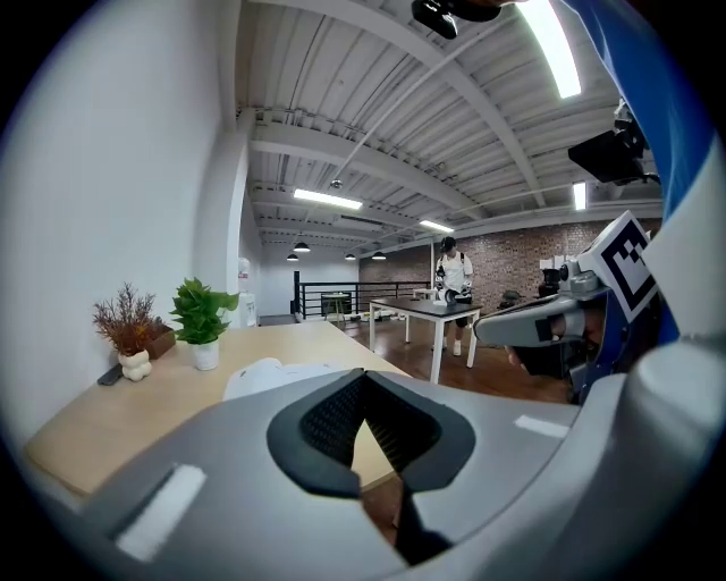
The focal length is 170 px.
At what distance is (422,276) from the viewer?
5654 millimetres

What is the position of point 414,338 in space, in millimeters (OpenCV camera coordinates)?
(958, 922, 2912)

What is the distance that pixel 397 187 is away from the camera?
10.590 feet

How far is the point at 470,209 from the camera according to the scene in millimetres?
3447

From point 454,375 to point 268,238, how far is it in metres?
5.961

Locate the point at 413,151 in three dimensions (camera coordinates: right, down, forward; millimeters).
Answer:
(802, -2083, 2152)

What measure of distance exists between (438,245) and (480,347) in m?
3.861

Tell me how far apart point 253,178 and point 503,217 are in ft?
18.063

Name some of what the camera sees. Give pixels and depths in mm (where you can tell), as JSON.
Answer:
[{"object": "book", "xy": [267, 375], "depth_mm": 400}, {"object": "table", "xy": [137, 409]}]

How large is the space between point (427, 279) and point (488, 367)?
13.395 feet

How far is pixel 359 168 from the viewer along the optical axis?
2.135m

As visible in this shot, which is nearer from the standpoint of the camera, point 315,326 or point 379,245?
point 315,326

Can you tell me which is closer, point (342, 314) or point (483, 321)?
point (483, 321)

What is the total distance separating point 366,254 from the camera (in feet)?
19.038

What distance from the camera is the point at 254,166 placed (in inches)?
90.05

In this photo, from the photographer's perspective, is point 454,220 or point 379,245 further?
point 379,245

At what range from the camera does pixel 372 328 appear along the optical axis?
2.340 meters

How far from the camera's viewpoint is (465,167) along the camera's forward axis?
91.70 inches
